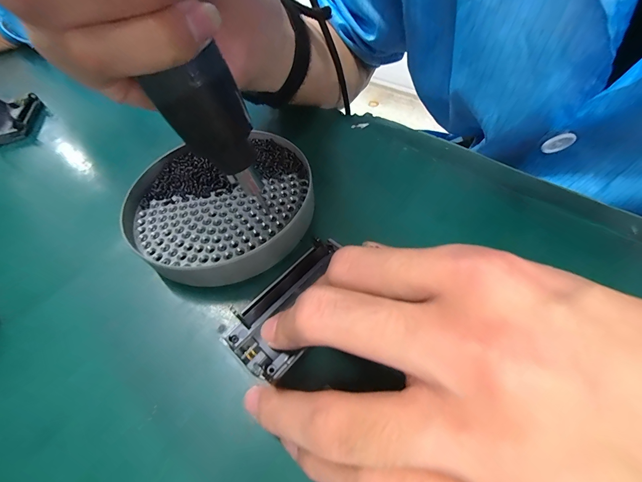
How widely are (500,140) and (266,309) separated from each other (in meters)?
0.212

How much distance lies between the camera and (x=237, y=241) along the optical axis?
0.168 metres

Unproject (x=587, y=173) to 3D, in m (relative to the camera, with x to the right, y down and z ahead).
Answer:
(0.184, -0.047, 0.204)

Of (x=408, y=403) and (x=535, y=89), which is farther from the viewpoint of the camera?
(x=535, y=89)

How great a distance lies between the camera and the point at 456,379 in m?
0.076

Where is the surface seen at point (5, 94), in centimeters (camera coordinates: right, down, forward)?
(-45.8, -21.3, 42.8)

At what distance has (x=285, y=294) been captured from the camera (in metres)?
0.148

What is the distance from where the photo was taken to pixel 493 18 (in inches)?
7.01

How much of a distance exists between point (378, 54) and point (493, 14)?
5.07 inches

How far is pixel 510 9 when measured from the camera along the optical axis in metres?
0.172

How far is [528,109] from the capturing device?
0.199 metres

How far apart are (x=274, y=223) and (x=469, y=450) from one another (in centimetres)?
13.3

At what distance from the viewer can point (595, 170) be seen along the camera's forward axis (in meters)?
0.200

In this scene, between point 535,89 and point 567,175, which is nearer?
point 535,89

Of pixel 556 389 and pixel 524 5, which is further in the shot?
pixel 524 5

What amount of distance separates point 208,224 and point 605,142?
0.264m

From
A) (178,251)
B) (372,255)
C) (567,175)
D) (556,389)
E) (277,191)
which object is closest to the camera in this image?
(556,389)

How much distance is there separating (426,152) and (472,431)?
0.179m

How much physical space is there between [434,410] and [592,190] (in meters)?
0.210

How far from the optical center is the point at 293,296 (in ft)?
0.485

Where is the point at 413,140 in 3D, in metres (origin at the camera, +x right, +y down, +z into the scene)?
(0.069, -0.075, 0.220)

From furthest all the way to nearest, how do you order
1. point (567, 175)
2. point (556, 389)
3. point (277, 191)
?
1. point (567, 175)
2. point (277, 191)
3. point (556, 389)

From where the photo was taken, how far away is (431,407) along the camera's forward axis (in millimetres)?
80
